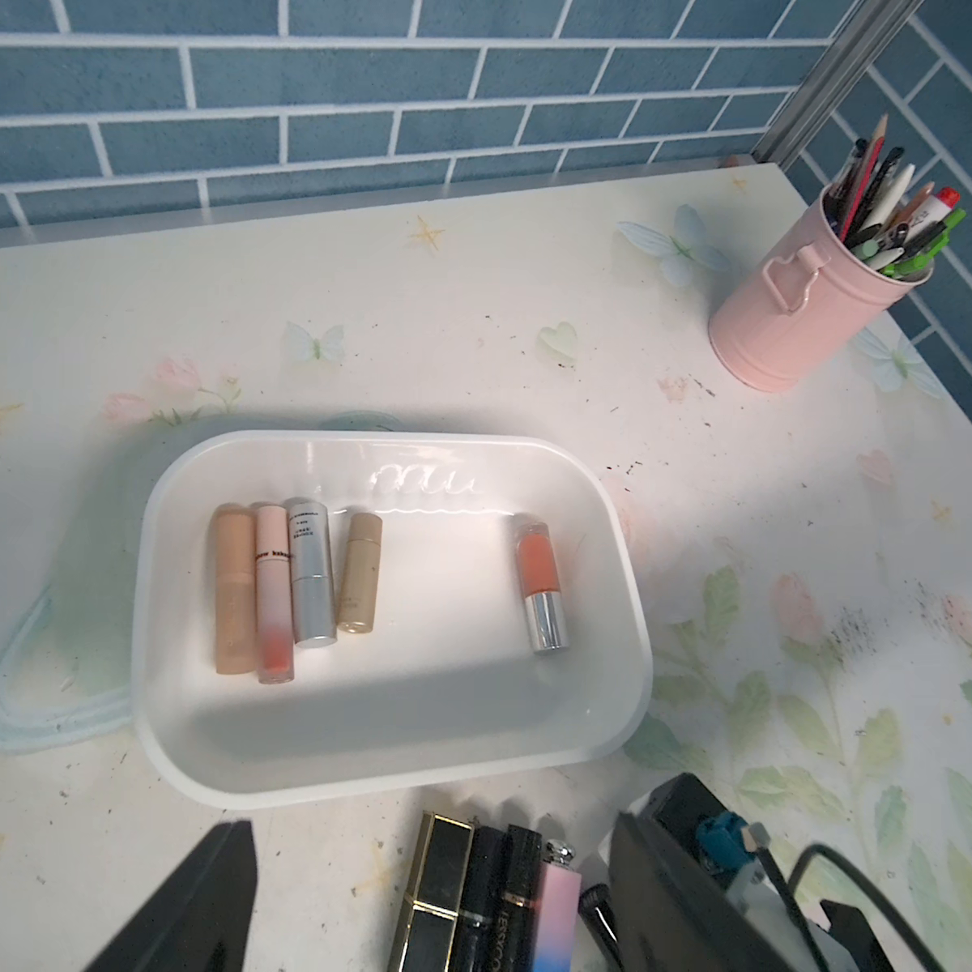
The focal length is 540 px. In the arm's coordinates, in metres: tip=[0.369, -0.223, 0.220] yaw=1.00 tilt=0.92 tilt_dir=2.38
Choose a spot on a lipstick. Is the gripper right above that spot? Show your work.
Lipstick: at (537, 555)
Spot straight below the gripper: (331, 803)
Offset right in the picture ≈ 0.117 m
Offset up in the picture ≈ 0.129 m
Picture right, in the arm's axes = (cos(yaw), sin(yaw)) = (cos(1.00), sin(1.00)) = (0.540, 0.841)
Picture up, in the arm's axes = (-sin(yaw), cos(yaw)) = (-0.841, 0.540)
Move = offset right · picture right + offset up · picture up = 0.117 · (0.540, 0.841) + 0.129 · (-0.841, 0.540) = (-0.045, 0.168) m
New position = tip + move = (0.369, -0.223) + (-0.045, 0.168) = (0.324, -0.055) m
Length of the move = √((-0.045)² + 0.168²) = 0.174 m
Lined up (within 0.02 m)? 0.174 ≥ 0.02, so no
